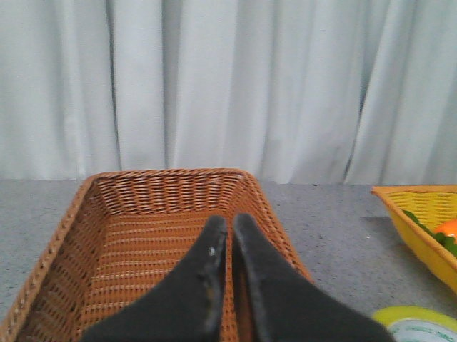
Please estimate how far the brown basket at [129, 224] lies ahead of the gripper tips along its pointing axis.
32.6 cm.
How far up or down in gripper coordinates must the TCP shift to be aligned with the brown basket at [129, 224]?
Down by 18.6 cm.
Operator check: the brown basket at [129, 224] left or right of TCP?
Left.
